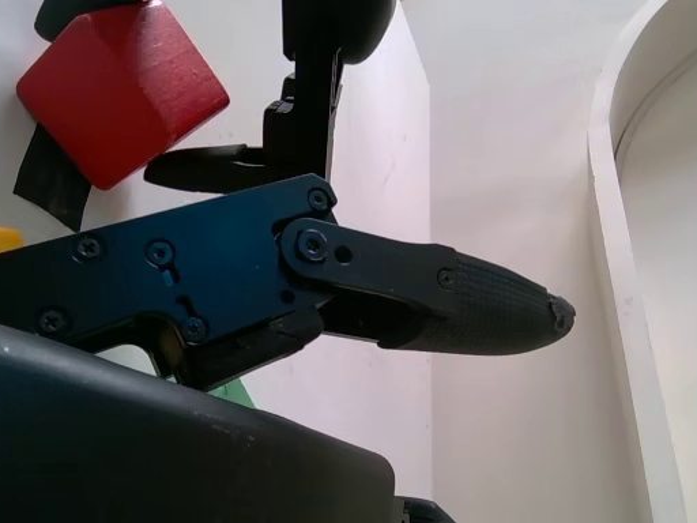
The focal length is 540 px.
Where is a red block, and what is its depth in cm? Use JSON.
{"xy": [123, 85], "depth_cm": 18.3}
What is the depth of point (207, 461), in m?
0.065
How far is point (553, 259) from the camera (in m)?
0.792
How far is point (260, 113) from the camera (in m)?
0.374
